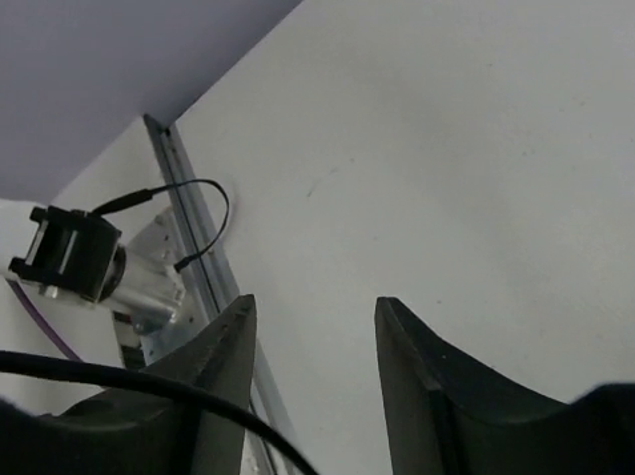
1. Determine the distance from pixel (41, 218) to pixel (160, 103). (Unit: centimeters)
approx. 34.7cm
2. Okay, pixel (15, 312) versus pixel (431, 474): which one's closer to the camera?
pixel (431, 474)
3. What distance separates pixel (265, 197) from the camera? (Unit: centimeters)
approx. 56.2cm
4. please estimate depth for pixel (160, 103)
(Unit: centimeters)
approx. 74.0cm
